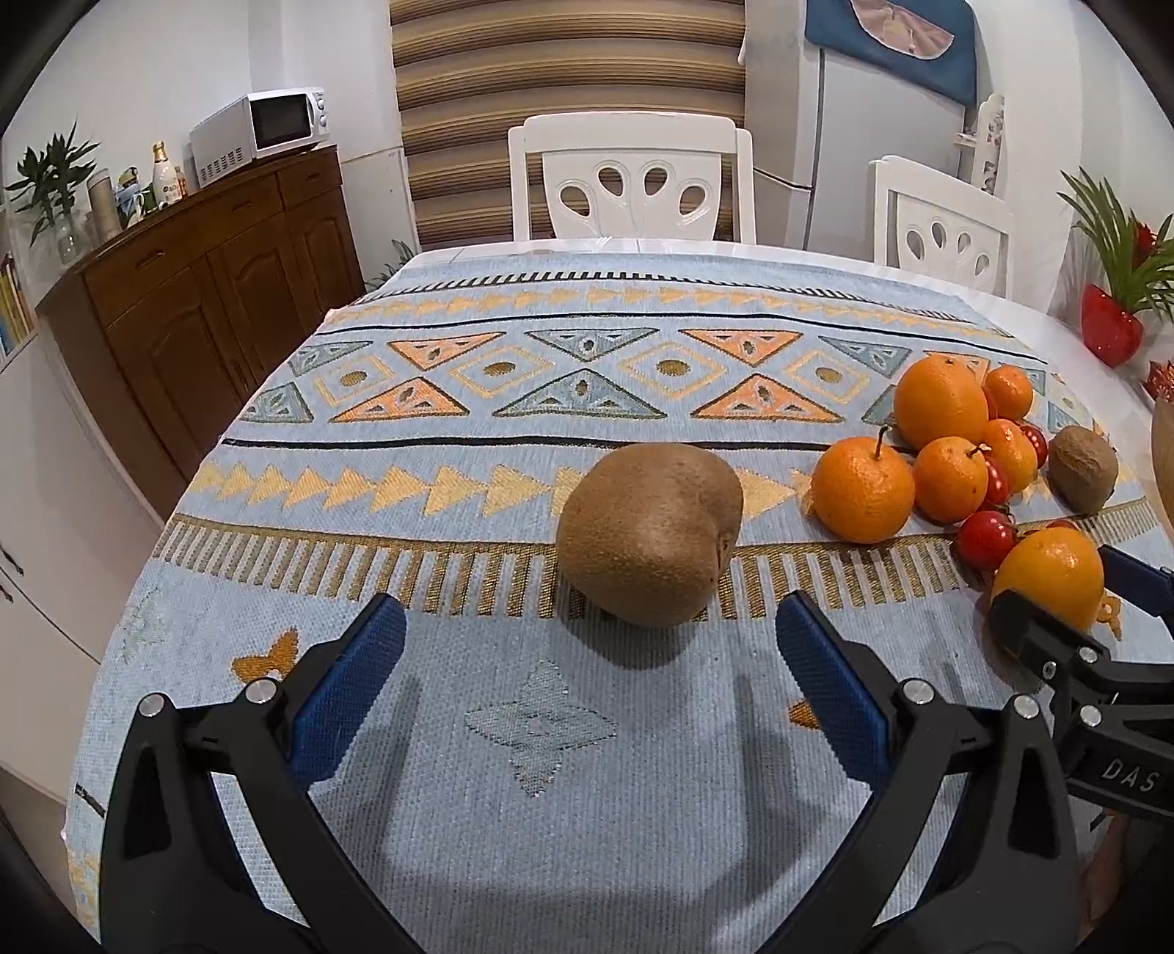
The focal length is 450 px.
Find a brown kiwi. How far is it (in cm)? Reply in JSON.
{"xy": [650, 525], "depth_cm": 12.3}
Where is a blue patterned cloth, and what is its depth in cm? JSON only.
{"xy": [556, 776], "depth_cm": 11.1}
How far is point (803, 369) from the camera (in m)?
0.255
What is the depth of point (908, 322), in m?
0.306
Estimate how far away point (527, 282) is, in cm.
35.2
